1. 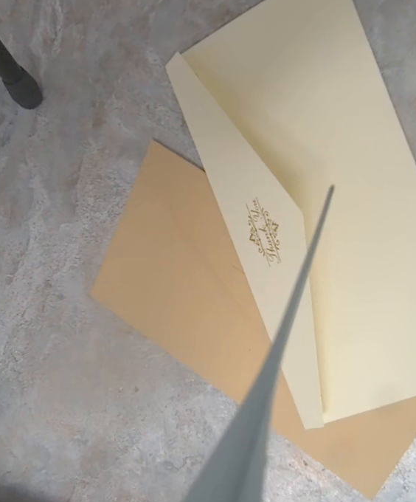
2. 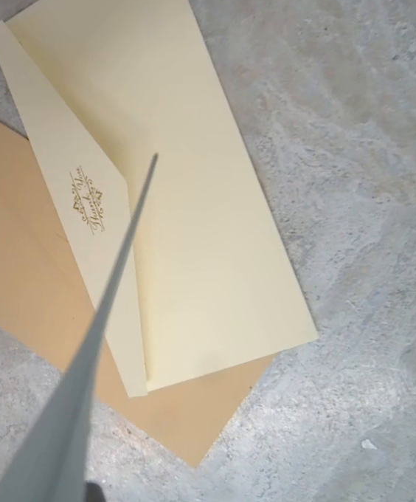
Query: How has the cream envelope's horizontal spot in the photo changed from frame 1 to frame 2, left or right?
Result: left
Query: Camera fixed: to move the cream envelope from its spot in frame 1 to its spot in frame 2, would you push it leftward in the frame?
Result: yes
